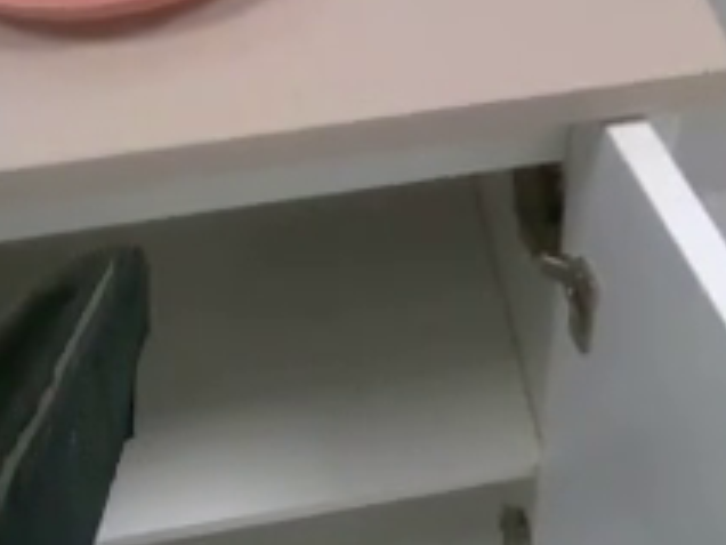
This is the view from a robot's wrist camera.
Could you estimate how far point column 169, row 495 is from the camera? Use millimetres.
758 millimetres
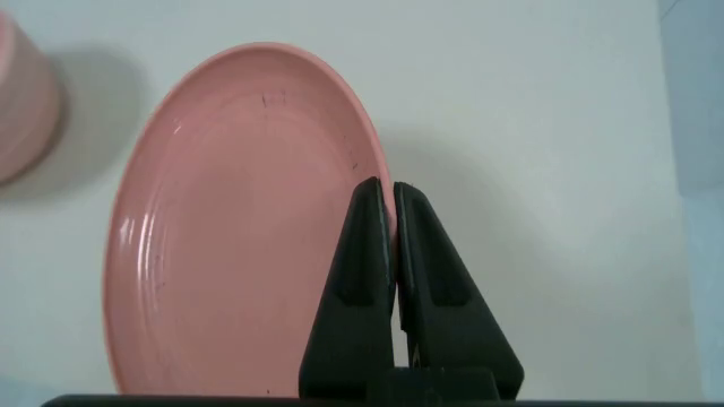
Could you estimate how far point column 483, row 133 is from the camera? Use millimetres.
296 millimetres
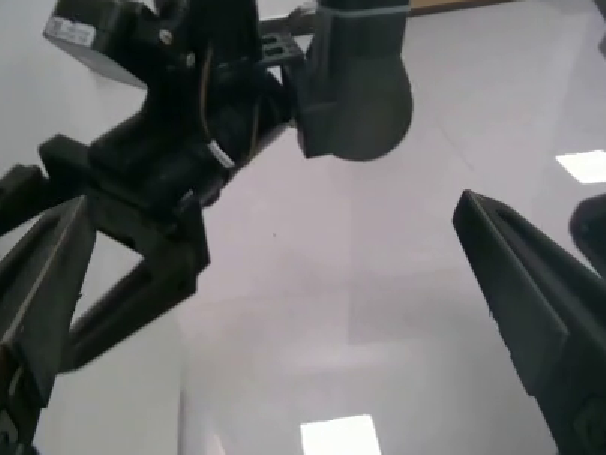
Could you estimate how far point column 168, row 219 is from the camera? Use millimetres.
238 millimetres
